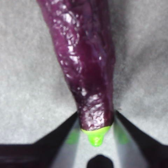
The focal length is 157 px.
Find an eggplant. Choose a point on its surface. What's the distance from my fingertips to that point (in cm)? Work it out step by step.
Where the fingertips would meet: at (97, 113), depth: about 13.4 cm
Eggplant: at (84, 52), depth: about 8.3 cm
Forward = object depth - fingertip depth = 8.3 - 13.4 = -5.1 cm
Right of the fingertips: about -0.7 cm
Down from the fingertips: about -4.2 cm
Straight-line distance = sqrt(forward^2 + right^2 + down^2) = sqrt((-5.1)^2 + (-0.7)^2 + (-4.2)^2) = 6.6 cm
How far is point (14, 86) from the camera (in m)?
0.137
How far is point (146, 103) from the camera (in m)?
0.129
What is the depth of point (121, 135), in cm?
12.3
